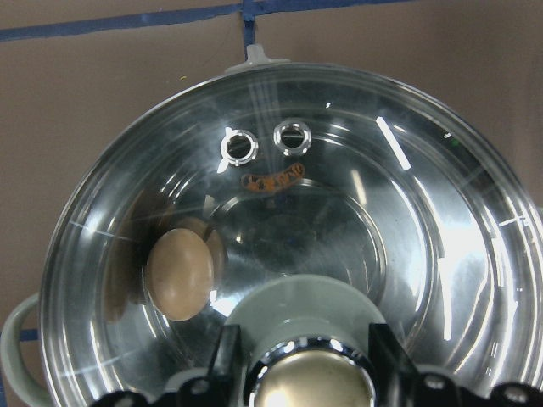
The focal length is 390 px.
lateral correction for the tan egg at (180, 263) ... left
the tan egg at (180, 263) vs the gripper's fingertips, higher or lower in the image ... higher
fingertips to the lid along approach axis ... 10.0 cm
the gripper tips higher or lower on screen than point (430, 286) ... lower
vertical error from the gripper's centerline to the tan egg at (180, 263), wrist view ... up 1.2 cm
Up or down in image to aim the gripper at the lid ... up
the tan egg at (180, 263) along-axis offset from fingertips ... 8.4 cm
